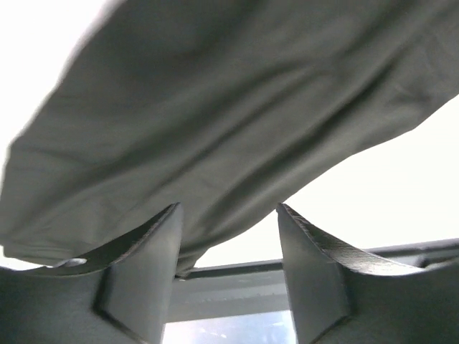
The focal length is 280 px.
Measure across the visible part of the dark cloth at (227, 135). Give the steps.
Real size ≈ 26.3 cm
Endpoints: (21, 135), (398, 135)
Size in pixels = 398 - 21 = 377 px
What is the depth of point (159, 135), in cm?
18.4
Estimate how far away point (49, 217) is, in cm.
22.8
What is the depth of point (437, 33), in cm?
15.4
